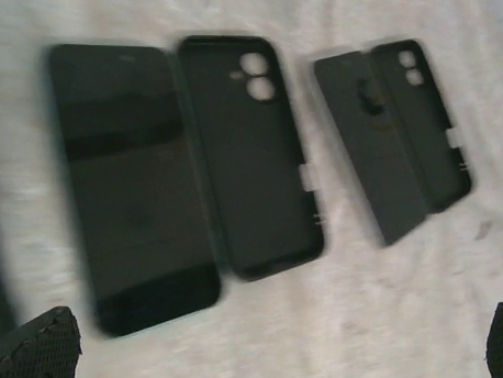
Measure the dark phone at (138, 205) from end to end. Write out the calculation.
Real size ≈ 14.5 cm
Edge pixels: (107, 46), (162, 322)
Size in pixels = √((162 - 107)² + (322 - 46)²) = 281 px
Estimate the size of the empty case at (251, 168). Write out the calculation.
Real size ≈ 15.1 cm
Edge pixels: (220, 37), (277, 271)
Size in pixels = √((277 - 220)² + (271 - 37)²) = 241 px
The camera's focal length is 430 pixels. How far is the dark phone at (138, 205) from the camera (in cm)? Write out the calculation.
Depth = focal length · real size / size in pixels = 430 · 14.5 / 281 = 22.2 cm
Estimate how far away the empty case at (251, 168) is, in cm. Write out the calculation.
Depth = focal length · real size / size in pixels = 430 · 15.1 / 241 = 26.9 cm
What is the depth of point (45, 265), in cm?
19.5
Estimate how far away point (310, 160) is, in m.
0.298
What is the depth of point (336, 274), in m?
0.288
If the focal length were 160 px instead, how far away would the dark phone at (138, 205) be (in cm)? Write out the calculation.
Depth = focal length · real size / size in pixels = 160 · 14.5 / 281 = 8.3 cm
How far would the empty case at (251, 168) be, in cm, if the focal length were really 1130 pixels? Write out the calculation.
Depth = focal length · real size / size in pixels = 1130 · 15.1 / 241 = 70.8 cm
